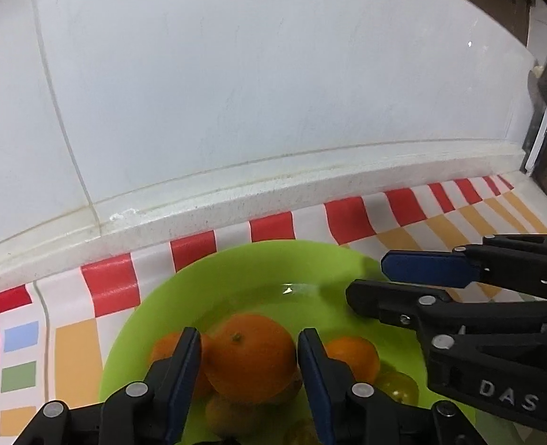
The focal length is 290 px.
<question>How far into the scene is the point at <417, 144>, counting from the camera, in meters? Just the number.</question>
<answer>0.29</answer>
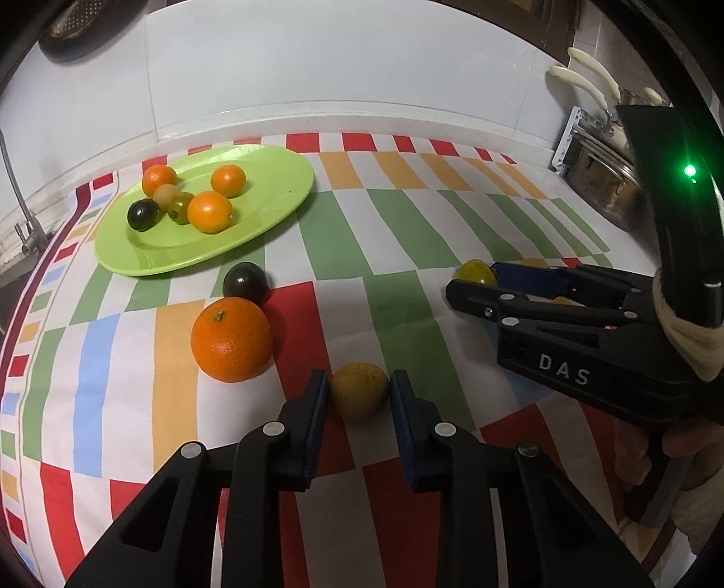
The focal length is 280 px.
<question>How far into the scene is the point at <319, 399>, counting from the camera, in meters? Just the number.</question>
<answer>0.10</answer>
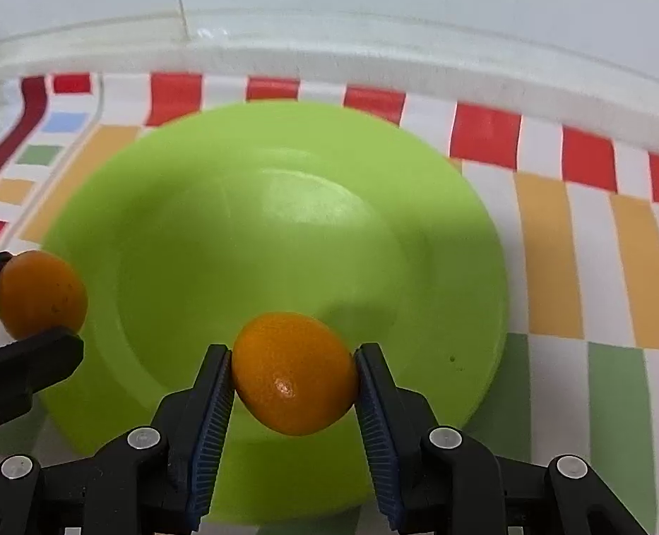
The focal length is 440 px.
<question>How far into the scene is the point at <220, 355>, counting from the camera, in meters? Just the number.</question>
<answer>0.11</answer>
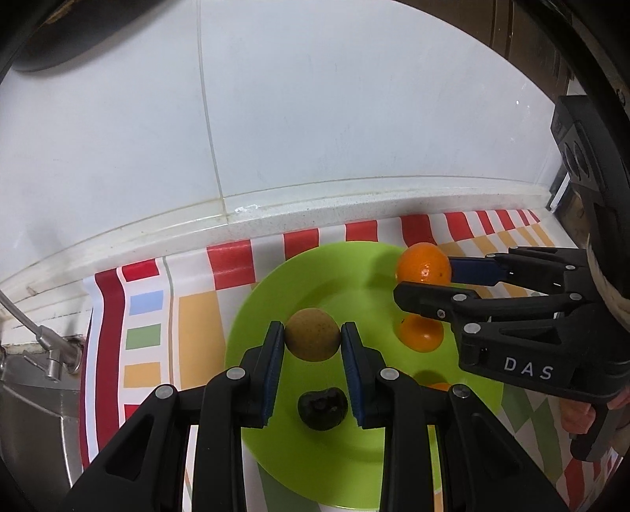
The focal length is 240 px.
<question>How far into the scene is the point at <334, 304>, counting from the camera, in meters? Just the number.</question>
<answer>0.20</answer>
